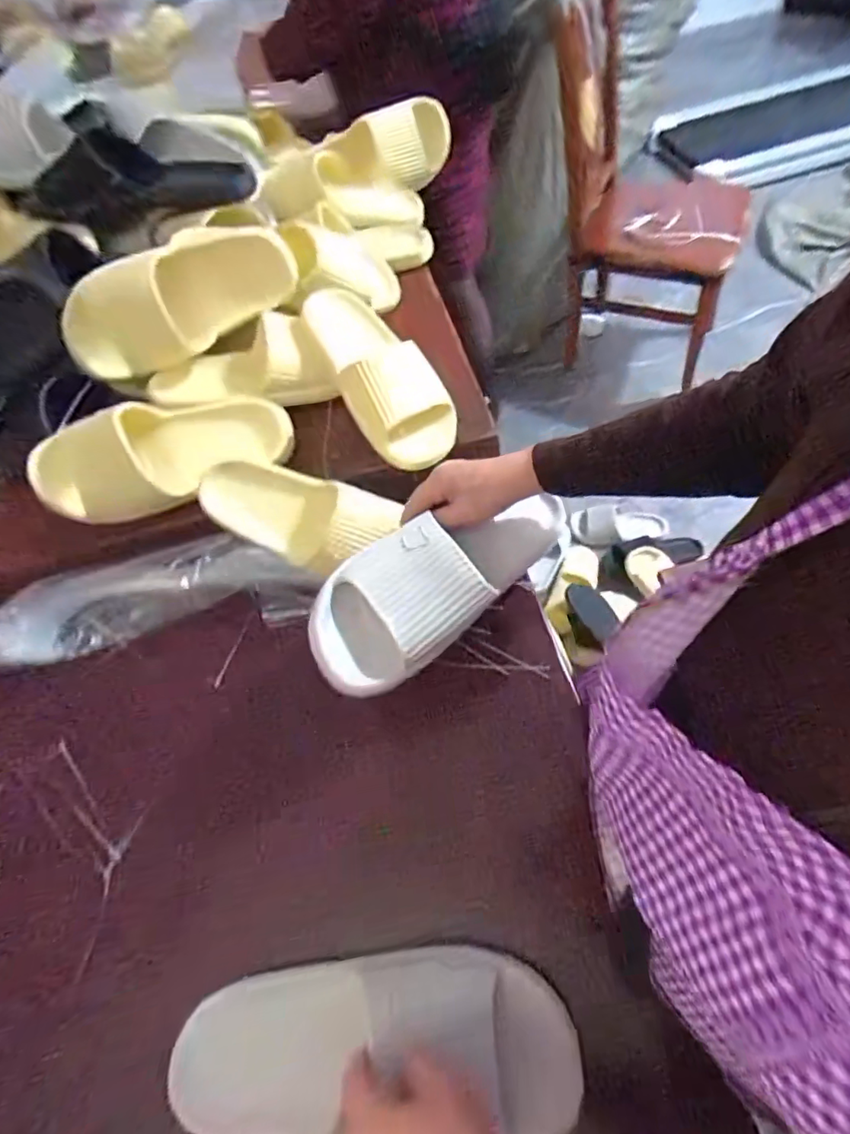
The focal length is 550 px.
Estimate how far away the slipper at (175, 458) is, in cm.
56.7
